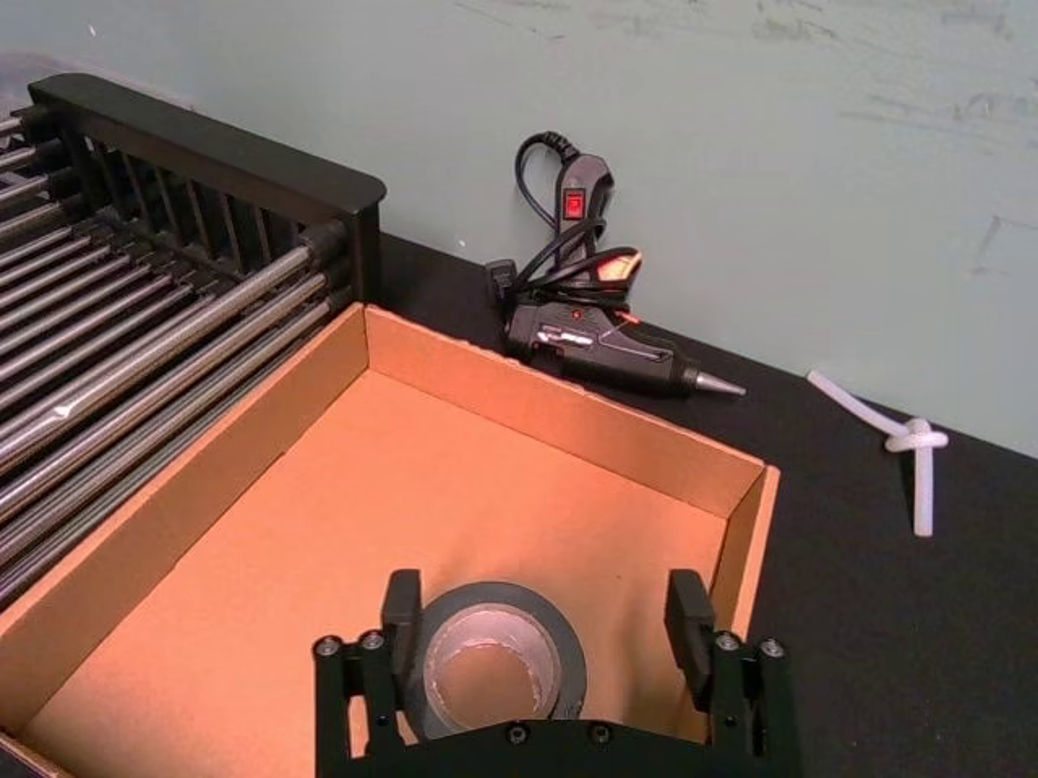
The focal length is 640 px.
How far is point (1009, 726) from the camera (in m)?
0.228
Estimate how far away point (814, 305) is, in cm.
32.4
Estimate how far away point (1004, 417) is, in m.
0.319
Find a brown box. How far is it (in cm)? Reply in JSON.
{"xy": [401, 446], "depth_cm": 29.2}
